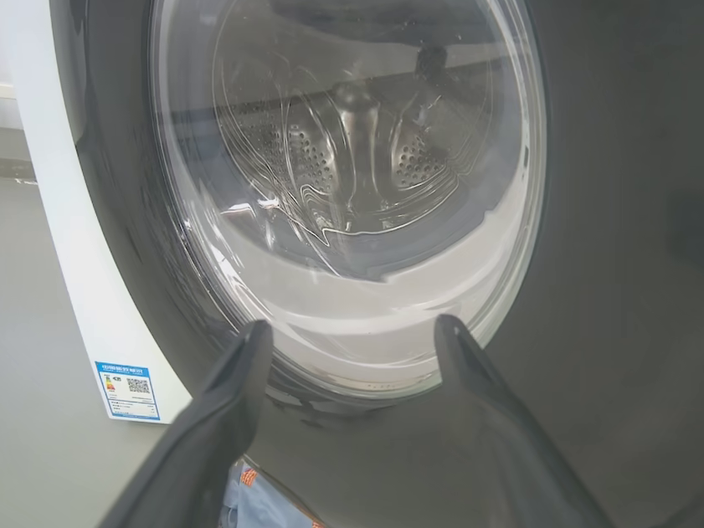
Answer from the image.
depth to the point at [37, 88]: 355 mm
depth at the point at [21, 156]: 1180 mm
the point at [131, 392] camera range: 543 mm
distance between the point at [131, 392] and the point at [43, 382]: 207 mm
